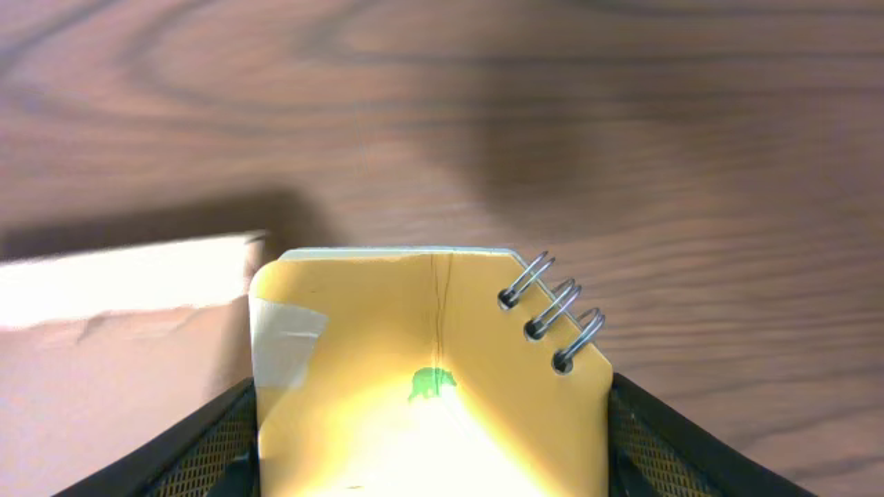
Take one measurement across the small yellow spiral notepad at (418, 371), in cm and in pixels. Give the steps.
True size: about 7.2 cm
Edge pixels: (254, 371), (610, 373)
Size in pixels = sqrt((610 - 254)^2 + (373 - 371)^2) = 356 px
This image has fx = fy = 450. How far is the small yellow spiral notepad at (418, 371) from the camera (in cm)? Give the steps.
Depth = focal length * true size / size in pixels = 450 * 7.2 / 356 = 9.1 cm
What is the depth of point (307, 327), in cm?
9.1
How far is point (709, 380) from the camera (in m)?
0.217
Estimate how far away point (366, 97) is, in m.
0.230
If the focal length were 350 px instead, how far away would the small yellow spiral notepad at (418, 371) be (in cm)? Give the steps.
Depth = focal length * true size / size in pixels = 350 * 7.2 / 356 = 7.1 cm
